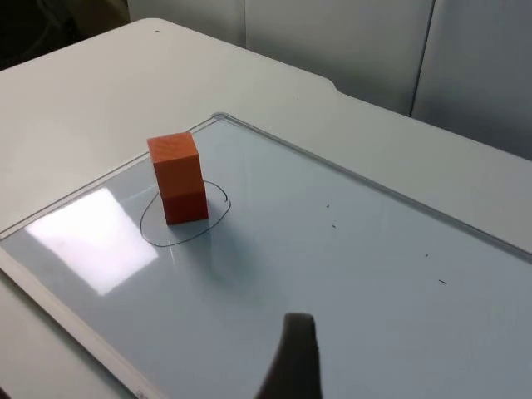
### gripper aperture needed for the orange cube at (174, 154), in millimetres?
47 mm

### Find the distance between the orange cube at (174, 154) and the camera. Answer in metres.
0.544 m

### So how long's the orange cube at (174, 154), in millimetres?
104 mm

